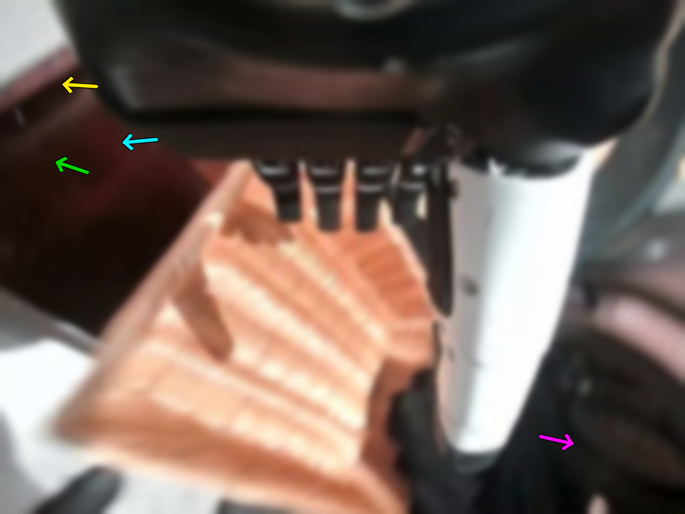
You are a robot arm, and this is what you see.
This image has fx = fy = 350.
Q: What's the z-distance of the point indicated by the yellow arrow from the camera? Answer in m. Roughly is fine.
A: Around 0.21 meters.
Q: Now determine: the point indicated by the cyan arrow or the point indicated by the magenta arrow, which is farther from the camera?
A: The point indicated by the magenta arrow.
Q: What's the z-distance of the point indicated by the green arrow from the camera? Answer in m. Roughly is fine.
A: Around 0.21 meters.
